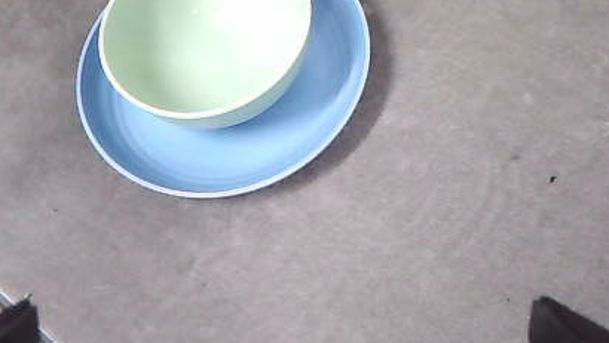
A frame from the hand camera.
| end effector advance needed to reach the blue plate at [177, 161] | 306 mm |
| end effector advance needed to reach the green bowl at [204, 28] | 367 mm |
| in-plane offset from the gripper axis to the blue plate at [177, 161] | left by 70 mm, then down by 88 mm |
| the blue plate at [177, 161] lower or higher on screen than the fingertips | higher |
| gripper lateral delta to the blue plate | left by 70 mm |
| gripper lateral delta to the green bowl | left by 56 mm |
